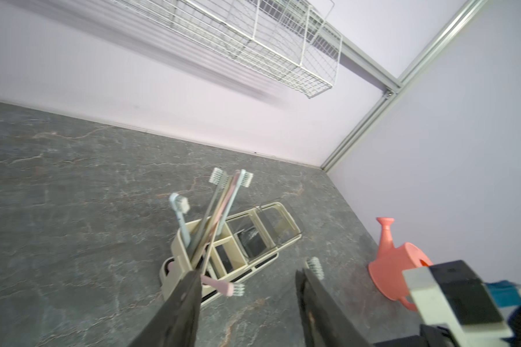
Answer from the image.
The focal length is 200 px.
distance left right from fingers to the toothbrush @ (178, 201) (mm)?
65 millimeters to the left.
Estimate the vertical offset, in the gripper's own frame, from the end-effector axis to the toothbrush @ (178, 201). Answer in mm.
23 millimeters down.
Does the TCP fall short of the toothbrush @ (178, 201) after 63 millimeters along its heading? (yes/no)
yes
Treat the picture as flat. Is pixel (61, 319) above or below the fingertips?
Below.
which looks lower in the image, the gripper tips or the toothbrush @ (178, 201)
The gripper tips.
